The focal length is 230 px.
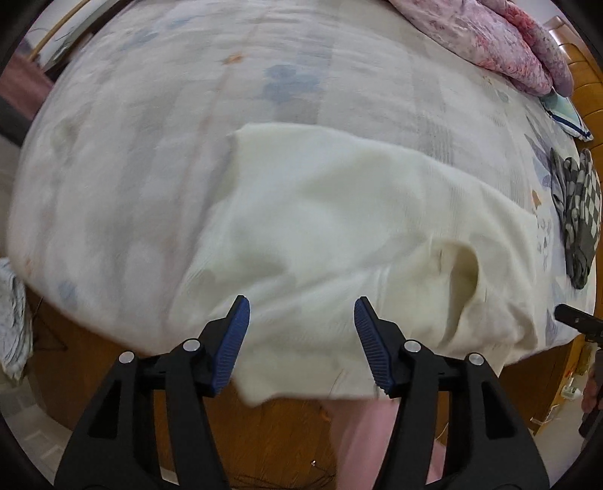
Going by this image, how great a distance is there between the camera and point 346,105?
0.266 metres

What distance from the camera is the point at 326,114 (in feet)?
0.856

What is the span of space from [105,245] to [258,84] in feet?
0.981

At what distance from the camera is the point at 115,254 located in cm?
22.6

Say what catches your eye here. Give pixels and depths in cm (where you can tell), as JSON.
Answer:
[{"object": "bed", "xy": [131, 151], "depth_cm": 24.1}, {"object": "checked cloth", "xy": [577, 211]}, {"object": "cream garment", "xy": [320, 226], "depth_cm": 19.7}]

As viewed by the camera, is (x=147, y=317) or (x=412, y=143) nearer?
(x=147, y=317)

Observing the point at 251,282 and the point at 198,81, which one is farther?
the point at 198,81

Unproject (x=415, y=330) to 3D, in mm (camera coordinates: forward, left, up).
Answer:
(190, -107, -85)

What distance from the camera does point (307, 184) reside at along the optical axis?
0.202m

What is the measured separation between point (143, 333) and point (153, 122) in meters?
0.282

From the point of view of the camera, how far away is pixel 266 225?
0.615 feet

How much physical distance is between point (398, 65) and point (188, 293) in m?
0.453

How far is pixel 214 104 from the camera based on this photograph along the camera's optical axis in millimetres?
253

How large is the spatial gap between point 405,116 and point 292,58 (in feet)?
0.621

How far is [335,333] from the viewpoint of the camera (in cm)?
17.2

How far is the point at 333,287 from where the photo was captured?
182 millimetres

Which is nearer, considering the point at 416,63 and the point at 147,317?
the point at 147,317

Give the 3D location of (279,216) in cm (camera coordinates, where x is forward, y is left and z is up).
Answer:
(19.2, 1.9, 2.0)
